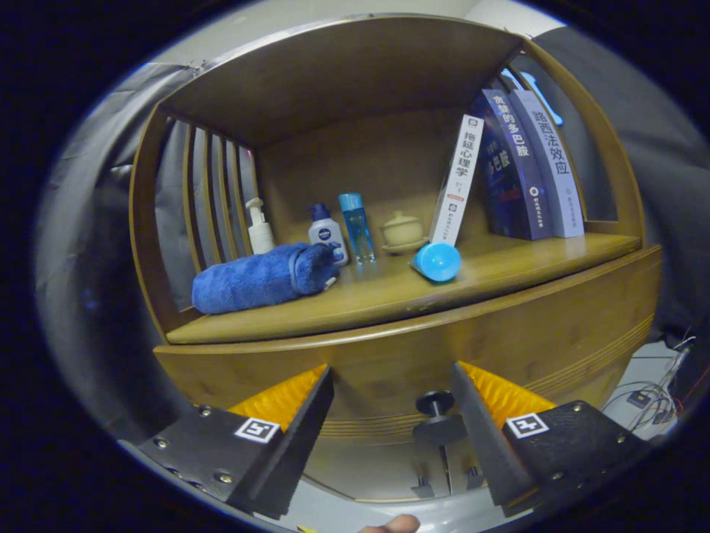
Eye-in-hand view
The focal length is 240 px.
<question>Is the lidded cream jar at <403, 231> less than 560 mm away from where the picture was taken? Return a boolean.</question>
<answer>True</answer>
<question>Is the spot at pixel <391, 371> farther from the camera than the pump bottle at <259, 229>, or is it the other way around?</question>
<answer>The pump bottle at <259, 229>.</answer>
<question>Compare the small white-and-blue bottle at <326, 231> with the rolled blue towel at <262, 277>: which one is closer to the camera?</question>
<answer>The rolled blue towel.</answer>
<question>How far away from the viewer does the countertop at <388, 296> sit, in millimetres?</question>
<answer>~176 mm.</answer>
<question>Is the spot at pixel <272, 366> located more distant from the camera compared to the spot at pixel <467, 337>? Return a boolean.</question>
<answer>True</answer>
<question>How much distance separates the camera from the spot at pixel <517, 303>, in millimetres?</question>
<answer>~122 mm.</answer>
